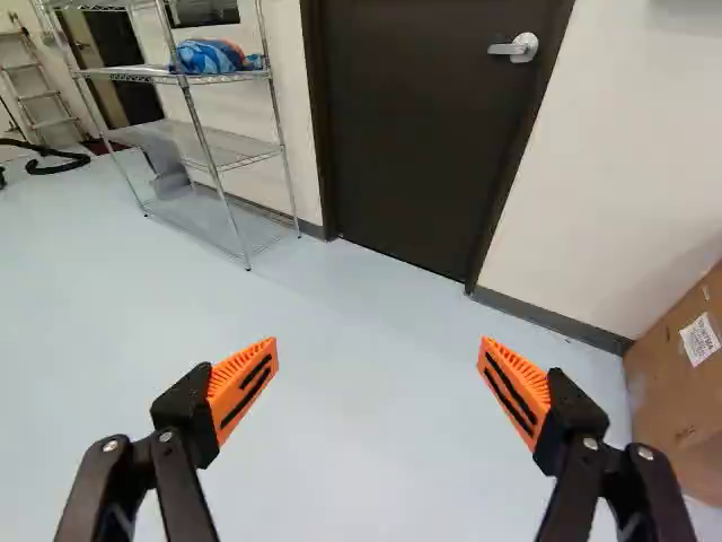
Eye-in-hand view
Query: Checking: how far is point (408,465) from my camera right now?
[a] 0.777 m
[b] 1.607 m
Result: a
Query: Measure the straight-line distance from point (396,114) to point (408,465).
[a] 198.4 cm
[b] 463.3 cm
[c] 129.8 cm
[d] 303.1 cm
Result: c
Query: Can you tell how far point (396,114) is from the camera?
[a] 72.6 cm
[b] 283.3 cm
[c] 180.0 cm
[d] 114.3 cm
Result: d
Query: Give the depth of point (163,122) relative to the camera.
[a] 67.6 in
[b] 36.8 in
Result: a
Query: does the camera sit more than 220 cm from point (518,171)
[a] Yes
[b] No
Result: b
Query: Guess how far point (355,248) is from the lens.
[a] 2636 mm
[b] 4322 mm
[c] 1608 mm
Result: c
